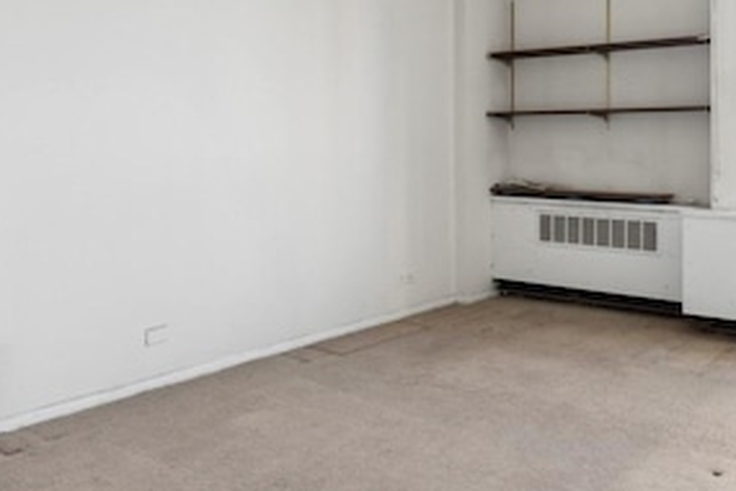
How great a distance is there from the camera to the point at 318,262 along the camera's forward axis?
4.98 metres

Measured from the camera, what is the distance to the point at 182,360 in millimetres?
4260

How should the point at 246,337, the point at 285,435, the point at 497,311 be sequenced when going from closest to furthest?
the point at 285,435 < the point at 246,337 < the point at 497,311

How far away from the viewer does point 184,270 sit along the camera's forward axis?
421 centimetres

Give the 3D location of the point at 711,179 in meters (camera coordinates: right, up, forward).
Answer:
(2.32, 0.45, 5.16)

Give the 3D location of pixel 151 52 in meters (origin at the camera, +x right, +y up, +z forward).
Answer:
(-1.07, 0.97, 3.93)

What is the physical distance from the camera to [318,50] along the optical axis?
483 centimetres

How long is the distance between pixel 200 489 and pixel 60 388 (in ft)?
3.77

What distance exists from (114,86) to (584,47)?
11.3 ft

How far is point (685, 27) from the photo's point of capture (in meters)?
5.33

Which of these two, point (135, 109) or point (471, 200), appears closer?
point (135, 109)

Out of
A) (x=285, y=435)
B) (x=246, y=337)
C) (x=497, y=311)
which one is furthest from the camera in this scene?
(x=497, y=311)

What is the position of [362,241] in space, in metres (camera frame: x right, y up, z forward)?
(-0.02, 0.04, 5.30)

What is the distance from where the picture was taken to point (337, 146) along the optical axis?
16.5 ft

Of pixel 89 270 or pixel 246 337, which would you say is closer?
pixel 89 270

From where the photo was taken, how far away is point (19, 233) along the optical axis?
355cm

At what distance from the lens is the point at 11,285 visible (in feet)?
11.7

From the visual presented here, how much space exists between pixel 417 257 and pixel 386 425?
2.30 m

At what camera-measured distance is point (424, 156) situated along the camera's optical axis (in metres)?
5.72

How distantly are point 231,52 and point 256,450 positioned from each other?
2.14 m

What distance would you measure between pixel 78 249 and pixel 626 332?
11.0 feet

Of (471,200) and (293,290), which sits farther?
(471,200)

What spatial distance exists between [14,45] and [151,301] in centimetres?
138
